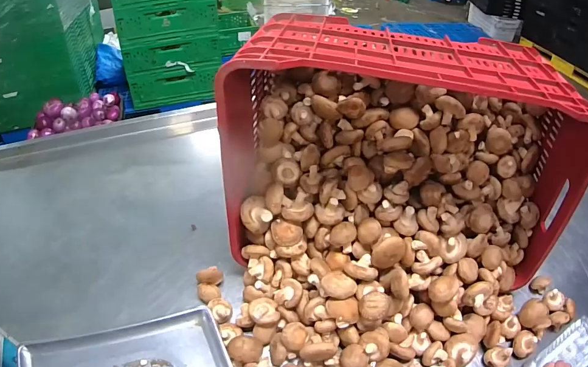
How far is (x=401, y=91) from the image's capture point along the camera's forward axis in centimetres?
59.3

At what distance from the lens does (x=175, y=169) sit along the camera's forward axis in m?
0.86

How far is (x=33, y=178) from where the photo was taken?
0.81 meters

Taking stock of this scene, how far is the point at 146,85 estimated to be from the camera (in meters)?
1.95

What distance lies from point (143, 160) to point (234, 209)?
1.270 ft

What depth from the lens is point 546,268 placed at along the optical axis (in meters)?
0.72

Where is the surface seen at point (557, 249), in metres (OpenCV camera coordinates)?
(0.631, 0.185, 0.731)

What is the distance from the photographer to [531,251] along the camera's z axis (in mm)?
618

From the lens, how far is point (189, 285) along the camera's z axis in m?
0.68

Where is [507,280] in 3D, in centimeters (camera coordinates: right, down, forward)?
(41.8, 20.6, 63.5)

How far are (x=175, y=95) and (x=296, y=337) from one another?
1.77m

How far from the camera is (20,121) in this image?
2000 mm

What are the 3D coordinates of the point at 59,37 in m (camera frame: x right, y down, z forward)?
(-1.338, -0.790, 1.710)

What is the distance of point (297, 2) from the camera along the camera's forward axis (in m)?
2.29
